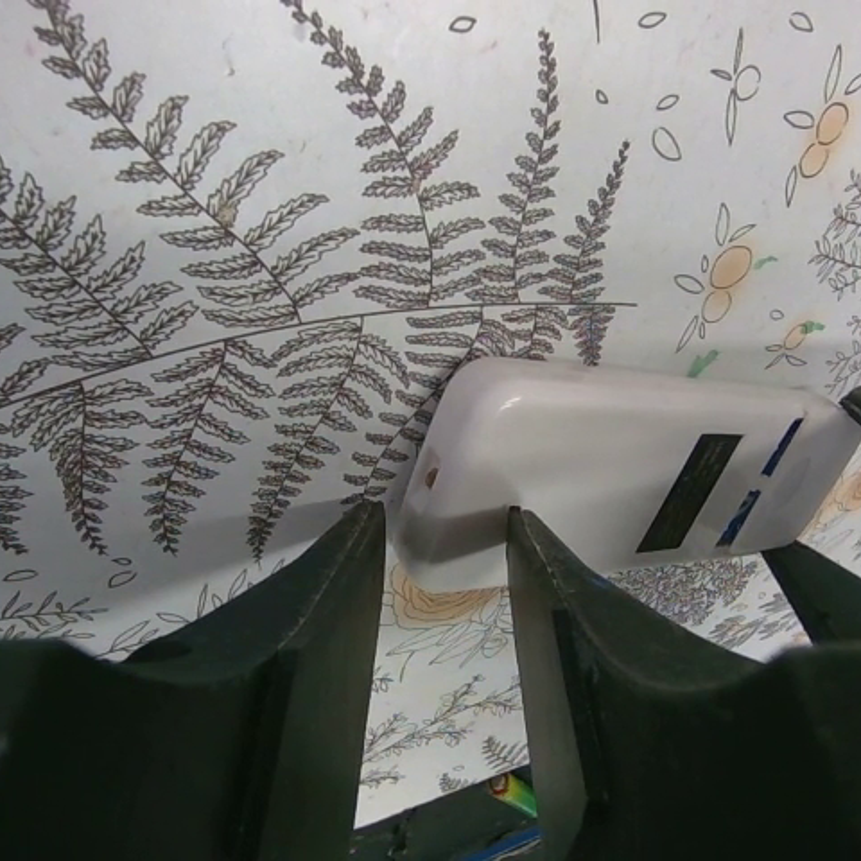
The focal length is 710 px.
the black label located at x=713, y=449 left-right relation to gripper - Right
